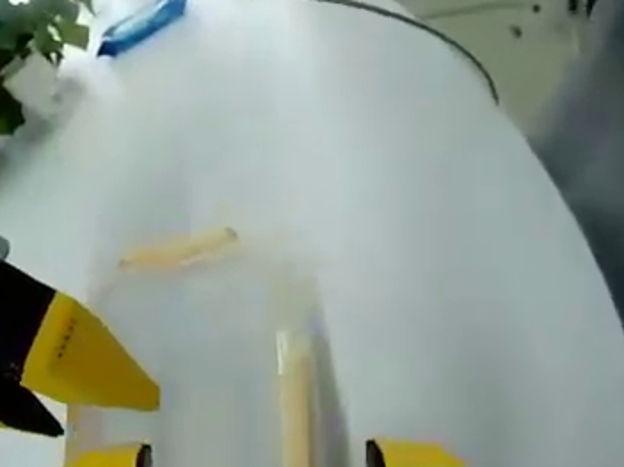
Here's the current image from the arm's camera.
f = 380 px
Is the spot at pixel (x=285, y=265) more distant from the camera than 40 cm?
Nope.
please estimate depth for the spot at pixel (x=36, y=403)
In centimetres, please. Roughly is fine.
12 cm.
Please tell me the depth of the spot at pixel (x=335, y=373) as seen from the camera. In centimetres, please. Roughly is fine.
19 cm.
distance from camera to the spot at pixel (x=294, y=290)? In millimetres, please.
226 mm.
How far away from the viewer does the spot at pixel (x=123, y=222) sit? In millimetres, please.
300 mm.
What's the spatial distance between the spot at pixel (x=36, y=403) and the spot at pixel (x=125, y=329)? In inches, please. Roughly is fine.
5 in.
